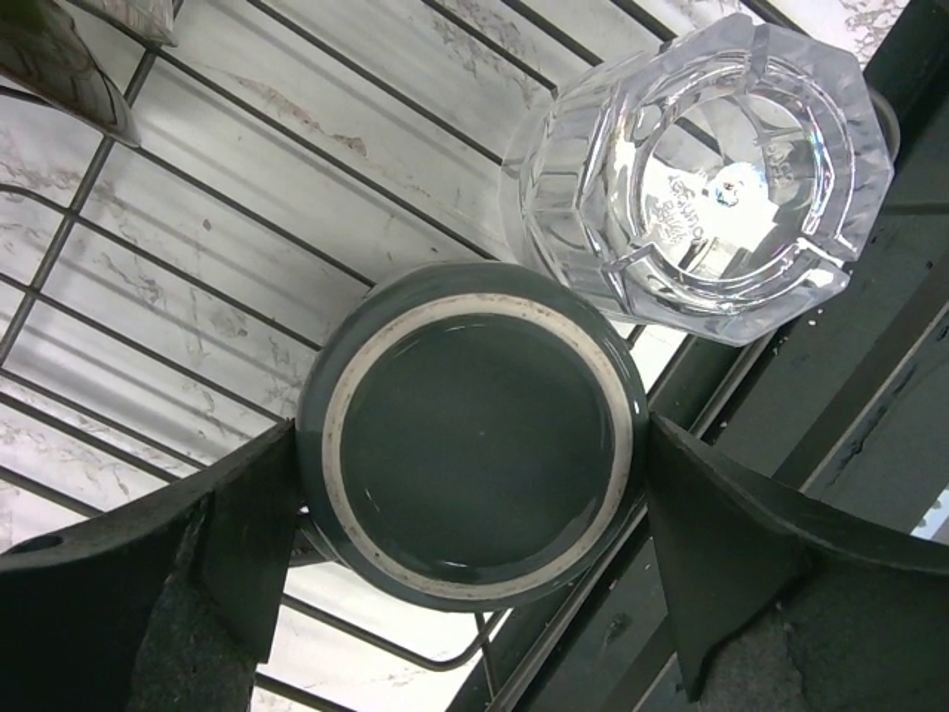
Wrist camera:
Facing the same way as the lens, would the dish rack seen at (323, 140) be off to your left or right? left
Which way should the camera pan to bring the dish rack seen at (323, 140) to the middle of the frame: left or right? left
